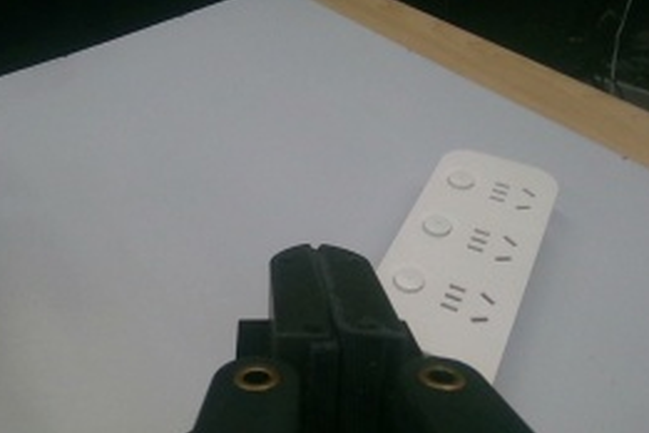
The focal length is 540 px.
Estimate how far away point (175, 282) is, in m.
0.308
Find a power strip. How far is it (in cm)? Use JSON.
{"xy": [456, 267], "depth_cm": 26.1}
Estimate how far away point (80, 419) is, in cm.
25.4
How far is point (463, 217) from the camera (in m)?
0.283
